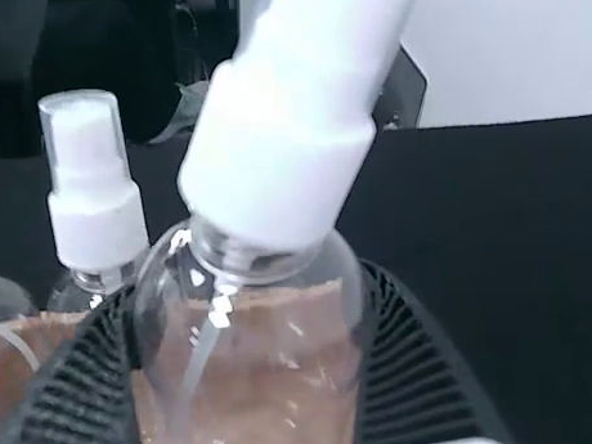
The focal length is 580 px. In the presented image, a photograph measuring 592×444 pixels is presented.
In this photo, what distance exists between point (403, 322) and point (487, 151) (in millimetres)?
342

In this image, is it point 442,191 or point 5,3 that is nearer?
point 442,191

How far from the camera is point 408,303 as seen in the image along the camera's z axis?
0.368ft

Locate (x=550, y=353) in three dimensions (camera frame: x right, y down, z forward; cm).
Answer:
(13.0, 6.7, 30.4)

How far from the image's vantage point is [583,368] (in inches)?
11.71

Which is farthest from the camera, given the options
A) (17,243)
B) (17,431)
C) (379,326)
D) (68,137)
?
(17,243)

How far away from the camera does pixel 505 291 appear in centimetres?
33.4

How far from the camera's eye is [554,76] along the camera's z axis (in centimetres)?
84.8

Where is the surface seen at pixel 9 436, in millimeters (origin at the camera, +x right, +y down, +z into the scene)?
(-41, 31, 85)

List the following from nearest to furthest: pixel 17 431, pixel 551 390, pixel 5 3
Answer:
pixel 17 431, pixel 551 390, pixel 5 3

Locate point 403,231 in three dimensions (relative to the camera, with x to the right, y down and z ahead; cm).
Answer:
(6.8, 0.6, 36.9)

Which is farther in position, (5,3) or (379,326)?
(5,3)

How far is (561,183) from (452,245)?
0.330ft

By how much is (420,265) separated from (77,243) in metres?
0.231

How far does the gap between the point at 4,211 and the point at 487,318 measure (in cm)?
31.8

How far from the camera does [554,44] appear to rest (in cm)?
83.7

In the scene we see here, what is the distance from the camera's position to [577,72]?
0.802m

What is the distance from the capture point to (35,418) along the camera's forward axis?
89 mm

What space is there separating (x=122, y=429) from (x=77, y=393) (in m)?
0.010

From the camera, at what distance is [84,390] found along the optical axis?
96 mm

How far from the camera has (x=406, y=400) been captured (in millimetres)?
94

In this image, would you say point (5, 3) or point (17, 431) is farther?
point (5, 3)
